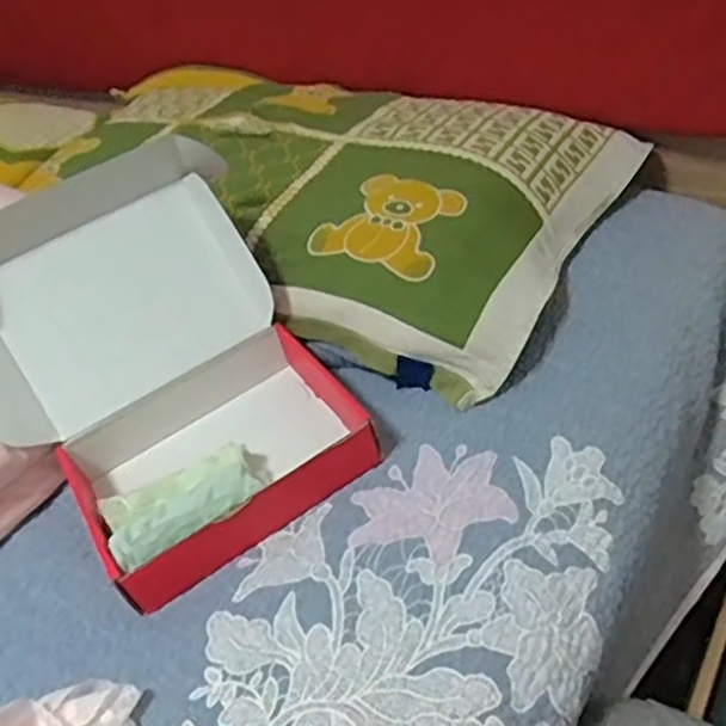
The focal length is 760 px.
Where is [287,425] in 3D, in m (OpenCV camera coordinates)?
(-0.062, 0.052, 0.627)

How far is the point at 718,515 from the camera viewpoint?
0.670 m

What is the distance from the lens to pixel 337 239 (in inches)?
24.76

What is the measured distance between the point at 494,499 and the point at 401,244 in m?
0.216

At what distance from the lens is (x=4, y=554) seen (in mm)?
578

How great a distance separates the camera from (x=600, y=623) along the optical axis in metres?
0.489

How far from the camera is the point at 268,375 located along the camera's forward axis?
65.7cm

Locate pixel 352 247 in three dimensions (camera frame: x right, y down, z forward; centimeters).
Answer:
(-0.8, -9.4, 62.0)

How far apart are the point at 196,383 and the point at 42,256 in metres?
0.157

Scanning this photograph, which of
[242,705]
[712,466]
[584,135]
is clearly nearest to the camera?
[242,705]

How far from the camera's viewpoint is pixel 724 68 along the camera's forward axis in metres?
0.734

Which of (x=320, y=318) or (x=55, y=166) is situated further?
(x=55, y=166)

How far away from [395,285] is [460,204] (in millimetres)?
96

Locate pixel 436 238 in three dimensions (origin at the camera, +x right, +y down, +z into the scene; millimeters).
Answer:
(60, -101, 617)

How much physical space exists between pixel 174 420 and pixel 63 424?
87mm

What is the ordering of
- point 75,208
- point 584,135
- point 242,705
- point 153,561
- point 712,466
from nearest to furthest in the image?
point 242,705 < point 153,561 < point 75,208 < point 712,466 < point 584,135

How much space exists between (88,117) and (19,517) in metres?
0.570

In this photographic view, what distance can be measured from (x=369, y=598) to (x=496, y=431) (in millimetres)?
162

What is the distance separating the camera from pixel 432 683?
0.446 meters

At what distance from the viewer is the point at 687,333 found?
0.633 meters

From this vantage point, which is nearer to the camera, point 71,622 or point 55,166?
point 71,622

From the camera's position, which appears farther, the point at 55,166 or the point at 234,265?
the point at 55,166

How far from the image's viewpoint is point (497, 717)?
1.418 feet
